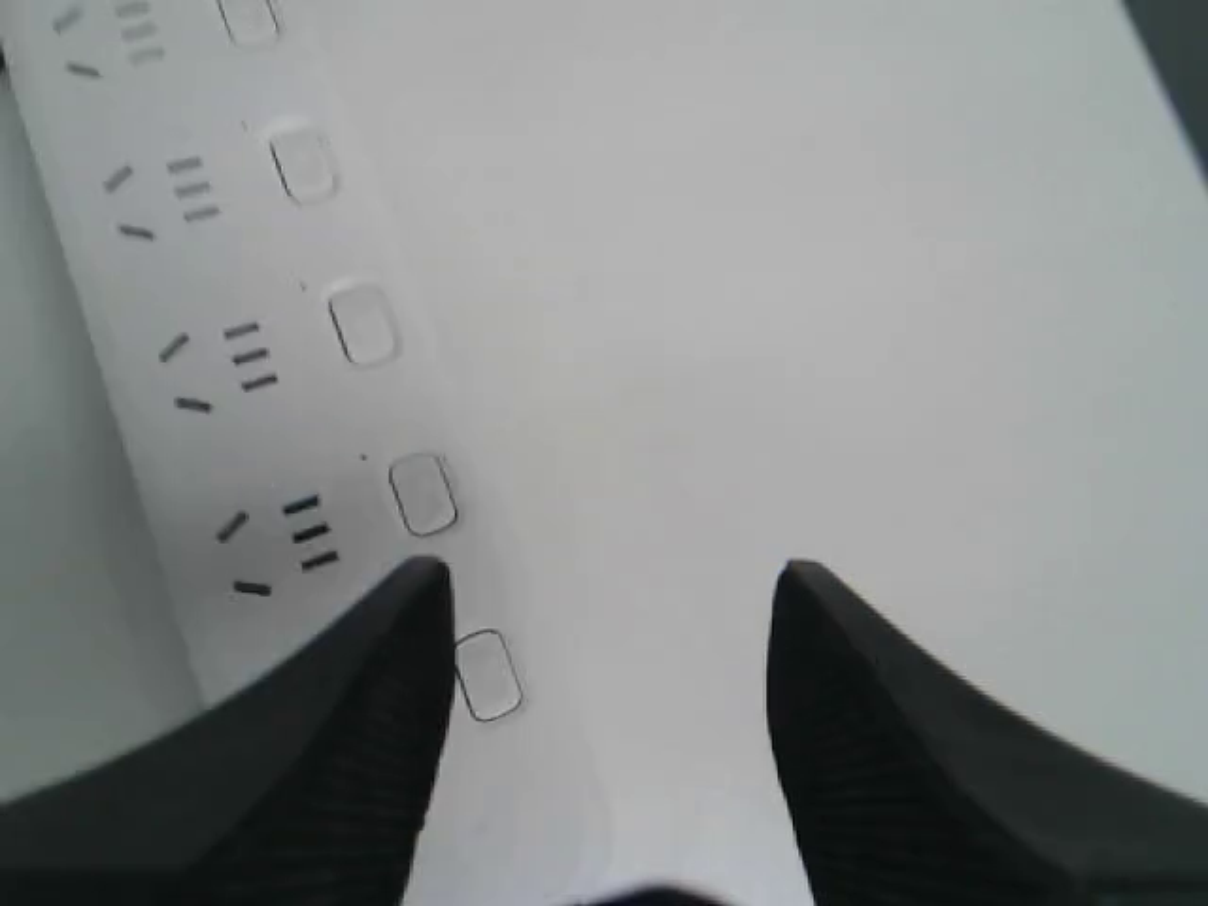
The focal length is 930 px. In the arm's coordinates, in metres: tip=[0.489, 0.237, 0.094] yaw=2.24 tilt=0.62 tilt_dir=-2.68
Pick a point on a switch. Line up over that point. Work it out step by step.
Switch: pixel (418, 476)
Where the gripper would land: (539, 665)
Gap right in the picture ≈ -0.029 m
Gap up in the picture ≈ 0.041 m
Picture right, in the arm's axes = (cos(yaw), sin(yaw)) = (cos(2.24), sin(2.24)) = (-0.620, 0.784)
Picture up, in the arm's axes = (-sin(yaw), cos(yaw)) = (-0.784, -0.620)
Move = gap right * picture right + gap up * picture up = -0.029 * (-0.620, 0.784) + 0.041 * (-0.784, -0.620) = (-0.014, -0.048) m
Goal = tip + move = (0.489, 0.237) + (-0.014, -0.048) = (0.475, 0.189) m
Distance to move = sqrt((-0.014)^2 + (-0.048)^2) = 0.050 m
Lined up already (within 0.02 m)? 0.050 >= 0.02, so no
